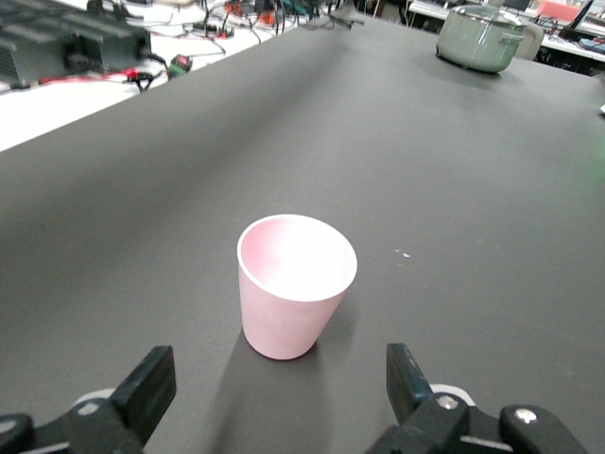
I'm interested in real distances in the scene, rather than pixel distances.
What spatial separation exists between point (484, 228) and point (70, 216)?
450mm

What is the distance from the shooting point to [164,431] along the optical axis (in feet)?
0.695

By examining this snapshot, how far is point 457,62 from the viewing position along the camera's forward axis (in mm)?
1152

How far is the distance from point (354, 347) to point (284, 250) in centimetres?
9.4

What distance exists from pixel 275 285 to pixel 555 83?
4.706 ft

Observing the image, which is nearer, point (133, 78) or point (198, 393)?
point (198, 393)

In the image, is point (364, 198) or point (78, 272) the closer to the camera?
point (78, 272)

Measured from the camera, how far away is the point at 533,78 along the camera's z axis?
4.129 ft

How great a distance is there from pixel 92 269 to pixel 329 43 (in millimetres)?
973

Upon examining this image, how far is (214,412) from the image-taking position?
22.5cm

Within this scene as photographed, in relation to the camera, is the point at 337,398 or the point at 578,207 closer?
the point at 337,398

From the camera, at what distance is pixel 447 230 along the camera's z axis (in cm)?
42.9

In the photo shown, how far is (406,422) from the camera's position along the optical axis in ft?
0.306

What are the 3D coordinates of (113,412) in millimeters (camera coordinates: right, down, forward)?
(-55, 52, 104)

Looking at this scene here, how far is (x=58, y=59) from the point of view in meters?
0.537

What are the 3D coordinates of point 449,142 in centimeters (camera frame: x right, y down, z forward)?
(25.5, -15.7, 64.6)

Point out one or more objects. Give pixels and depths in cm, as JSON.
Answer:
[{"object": "cup", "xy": [295, 285], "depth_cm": 27.9}]

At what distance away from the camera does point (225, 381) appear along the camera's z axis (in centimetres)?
24.2
